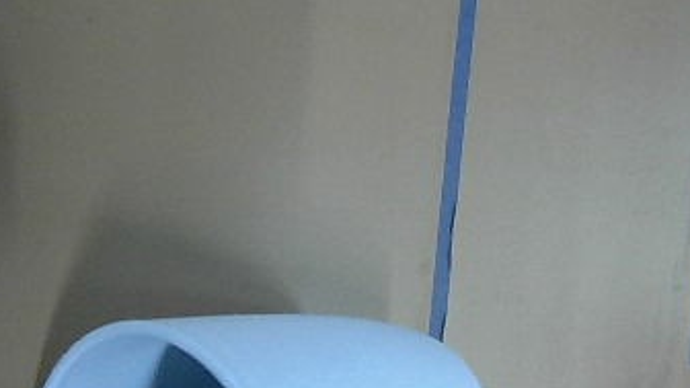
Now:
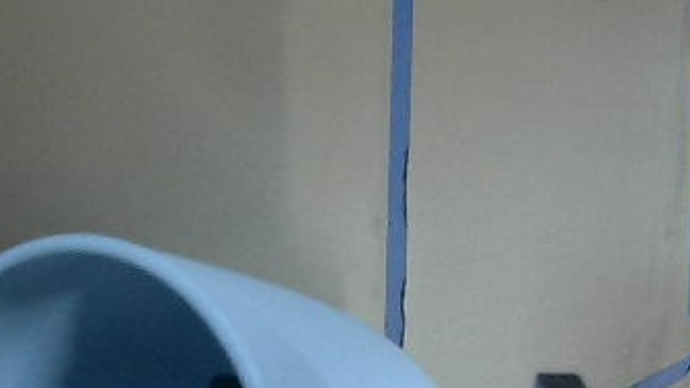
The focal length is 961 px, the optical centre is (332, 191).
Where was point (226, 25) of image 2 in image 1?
[321, 101]
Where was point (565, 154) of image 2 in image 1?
[588, 214]
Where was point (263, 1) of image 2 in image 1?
[351, 82]
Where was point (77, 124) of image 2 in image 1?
[206, 177]
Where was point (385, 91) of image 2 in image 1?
[440, 156]
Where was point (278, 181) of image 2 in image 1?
[350, 228]
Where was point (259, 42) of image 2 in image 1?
[345, 114]
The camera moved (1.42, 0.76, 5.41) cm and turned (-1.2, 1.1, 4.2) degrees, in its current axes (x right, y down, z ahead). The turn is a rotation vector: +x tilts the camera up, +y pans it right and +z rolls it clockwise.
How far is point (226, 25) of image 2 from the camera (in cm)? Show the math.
In image 1: (321, 101)
Lens distortion: small
Corrected for the turn = (321, 101) rotated by (1.2, -1.1, -4.2) degrees = (295, 82)
Shift in x = 295 - 226 = 69 px
Pixels from centre = 295 - 332 = -37 px
Depth = (focal length * move right - pixels from centre * move ahead) / shift = (961 * 1.42 - (-37) * 5.41) / 69 = (1364.62 - (-200.17)) / 69 = 1564.79 / 69 = 22.7 cm
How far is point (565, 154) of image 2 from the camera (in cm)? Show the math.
In image 1: (588, 214)
Lens distortion: small
Corrected for the turn = (588, 214) rotated by (1.2, -1.1, -4.2) degrees = (569, 176)
Shift in y = 176 - 154 = 22 px
Pixels from centre = 176 - 191 = -15 px
Depth = (focal length * move down - pixels from centre * move ahead) / shift = (961 * 0.76 - (-15) * 5.41) / 22 = (730.36 - (-81.15)) / 22 = 811.51 / 22 = 36.9 cm
